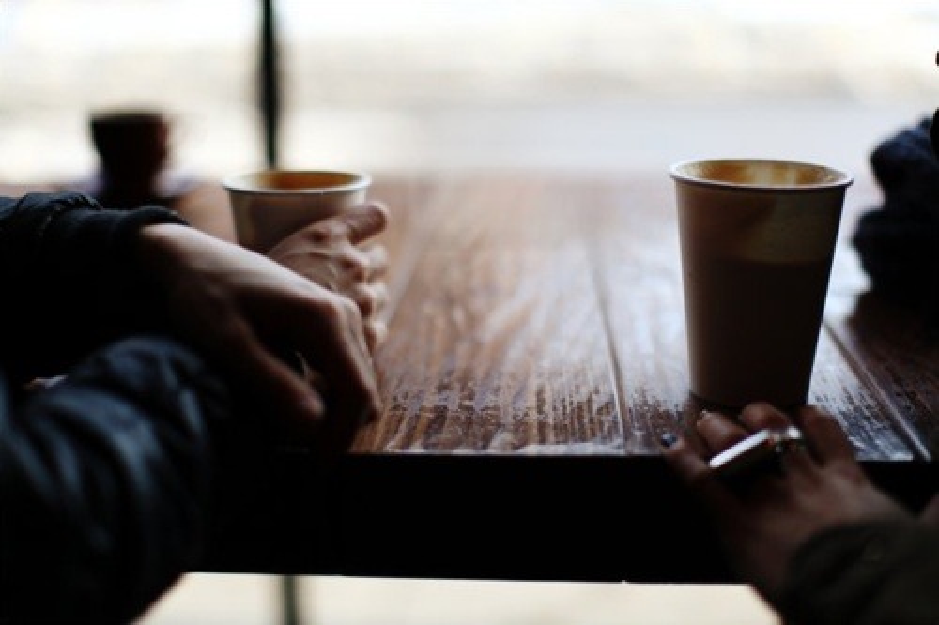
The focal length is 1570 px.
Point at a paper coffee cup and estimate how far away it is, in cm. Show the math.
Location: (288, 201)
Endpoints: (231, 214), (370, 182)
Size in the image = √((370 − 231)² + (214 − 182)²) = 143 px
Real size ≈ 8.1 cm
Distance from the camera = focal length × real size / size in the image = 1570 × 8.1 / 143 = 88.9 cm
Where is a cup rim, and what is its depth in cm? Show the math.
Location: (752, 186)
Endpoints: (669, 171), (853, 179)
Size in the image = √((853 − 669)² + (179 − 171)²) = 184 px
Real size ≈ 9.4 cm
Distance from the camera = focal length × real size / size in the image = 1570 × 9.4 / 184 = 80.2 cm
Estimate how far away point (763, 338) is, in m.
0.790
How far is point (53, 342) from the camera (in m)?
0.827
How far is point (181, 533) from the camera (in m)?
0.657
